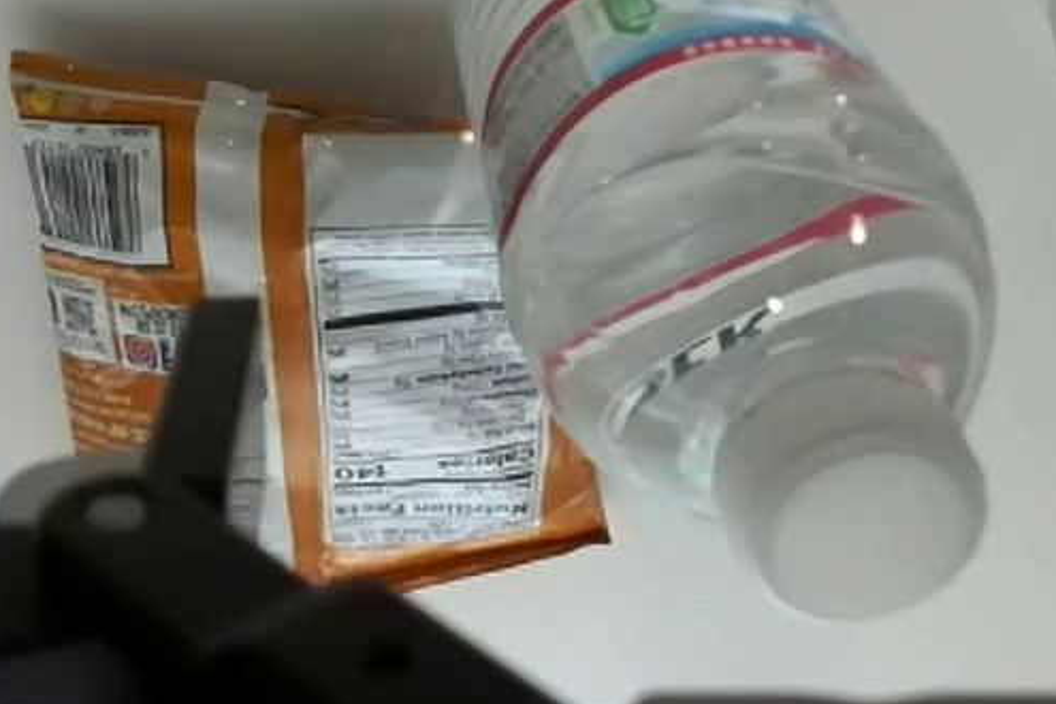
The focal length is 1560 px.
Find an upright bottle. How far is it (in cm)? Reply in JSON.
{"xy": [728, 133], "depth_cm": 20.2}
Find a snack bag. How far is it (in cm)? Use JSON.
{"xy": [419, 361], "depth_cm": 35.3}
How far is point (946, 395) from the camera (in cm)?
19.1
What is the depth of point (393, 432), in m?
0.362
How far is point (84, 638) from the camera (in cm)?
11.0
